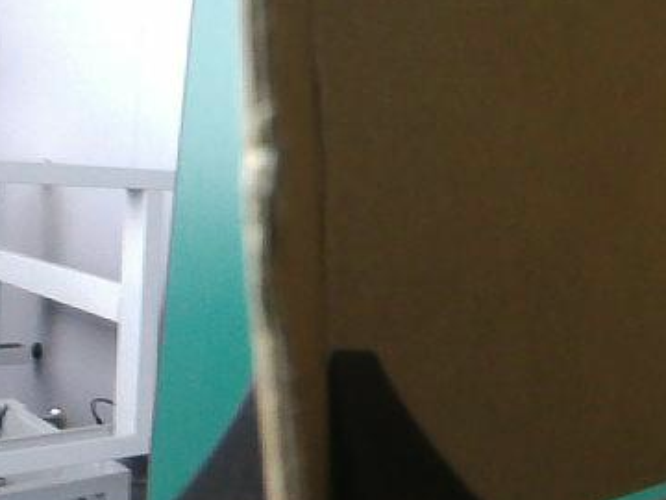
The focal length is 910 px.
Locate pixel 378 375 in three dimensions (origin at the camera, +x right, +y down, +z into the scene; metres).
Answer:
(0.005, 0.015, 0.109)

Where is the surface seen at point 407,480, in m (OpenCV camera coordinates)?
(0.007, 0.021, 0.087)

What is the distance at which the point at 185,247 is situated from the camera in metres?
0.599

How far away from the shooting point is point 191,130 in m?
0.597

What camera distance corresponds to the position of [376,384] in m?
0.107

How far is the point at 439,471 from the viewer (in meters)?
0.088

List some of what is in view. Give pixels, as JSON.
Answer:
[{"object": "box", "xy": [596, 152]}]

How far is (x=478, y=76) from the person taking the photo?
16.6cm

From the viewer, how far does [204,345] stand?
1.895 feet

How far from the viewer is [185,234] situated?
60.0 centimetres

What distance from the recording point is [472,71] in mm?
165
